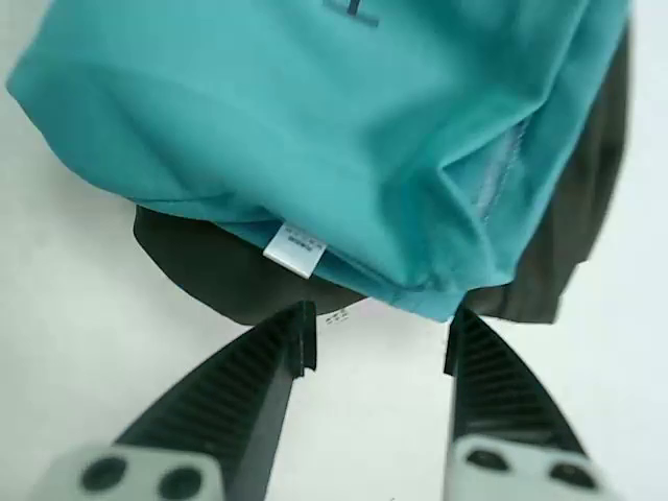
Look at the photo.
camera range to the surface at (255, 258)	16.4 centimeters
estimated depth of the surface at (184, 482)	7.1 centimeters
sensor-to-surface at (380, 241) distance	13.8 centimeters
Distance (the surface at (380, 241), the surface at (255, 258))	4.9 centimeters
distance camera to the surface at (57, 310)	23.3 centimeters
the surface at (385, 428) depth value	25.3 centimeters
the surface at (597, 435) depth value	25.9 centimeters
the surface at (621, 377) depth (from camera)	25.2 centimeters
